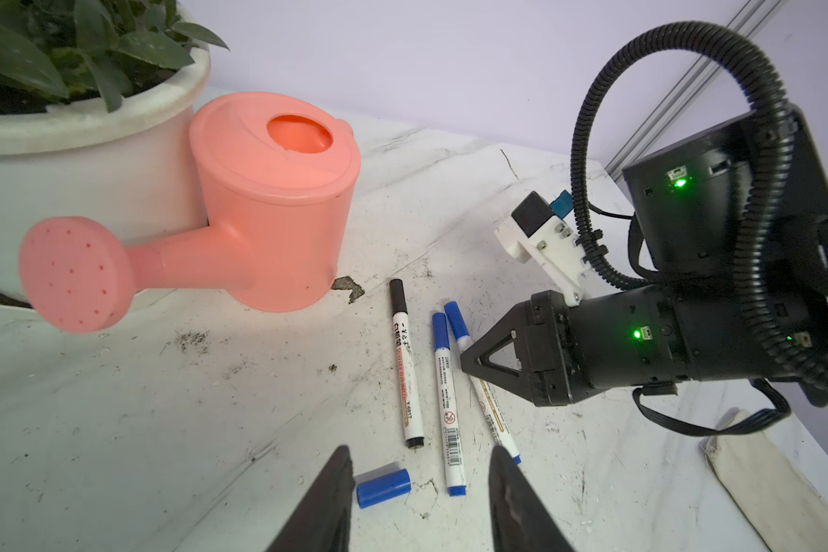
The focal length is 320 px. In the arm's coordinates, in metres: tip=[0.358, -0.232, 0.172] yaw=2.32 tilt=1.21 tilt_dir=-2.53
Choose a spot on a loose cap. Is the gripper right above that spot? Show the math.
Loose cap: pixel (384, 488)
Going straight down, the gripper lands at: (340, 531)
Offset right in the image ~ 0.023 m
Offset up in the image ~ 0.021 m
Image right, in the arm's axes = (cos(yaw), sin(yaw)) = (cos(2.32), sin(2.32)) = (-0.681, 0.732)
Image up, in the arm's axes = (-sin(yaw), cos(yaw)) = (-0.732, -0.681)
Move = offset right * image right + offset up * image up = 0.023 * (-0.681, 0.732) + 0.021 * (-0.732, -0.681) = (-0.031, 0.003) m
New position = tip + move = (0.358, -0.232) + (-0.031, 0.003) = (0.327, -0.229) m
Distance to move = sqrt((-0.031)**2 + 0.003**2) = 0.031 m
Lined up (within 0.02 m)? 0.031 >= 0.02, so no
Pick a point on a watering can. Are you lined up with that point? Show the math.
Watering can: pixel (272, 208)
Going straight down, the gripper lands at: (340, 531)
Offset right in the image ~ -0.076 m
Offset up in the image ~ 0.122 m
Image right, in the arm's axes = (cos(yaw), sin(yaw)) = (cos(2.32), sin(2.32)) = (-0.681, 0.732)
Image up, in the arm's axes = (-sin(yaw), cos(yaw)) = (-0.732, -0.681)
Move = offset right * image right + offset up * image up = -0.076 * (-0.681, 0.732) + 0.122 * (-0.732, -0.681) = (-0.038, -0.139) m
New position = tip + move = (0.358, -0.232) + (-0.038, -0.139) = (0.320, -0.371) m
Distance to move = sqrt((-0.038)**2 + (-0.139)**2) = 0.144 m
Lined up (within 0.02 m)? 0.144 >= 0.02, so no
